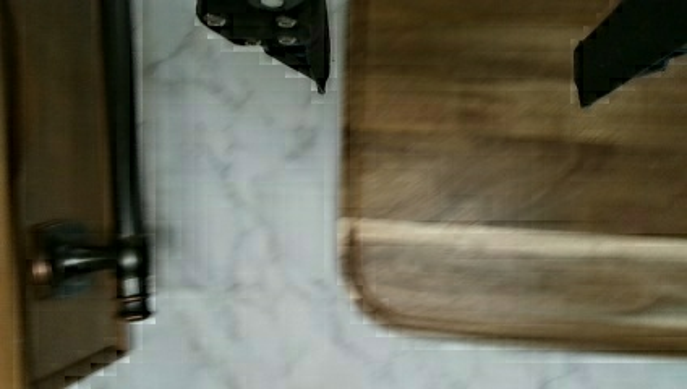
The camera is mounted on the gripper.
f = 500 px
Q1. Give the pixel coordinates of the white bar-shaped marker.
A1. There isn't a white bar-shaped marker in this view.

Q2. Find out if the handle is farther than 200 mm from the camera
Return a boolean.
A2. true

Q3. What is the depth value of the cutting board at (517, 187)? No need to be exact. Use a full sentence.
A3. In this image, the depth of the cutting board at (517, 187) is roughly 382 mm.

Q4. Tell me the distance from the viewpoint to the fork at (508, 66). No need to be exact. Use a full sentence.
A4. There isn't a fork in this view.

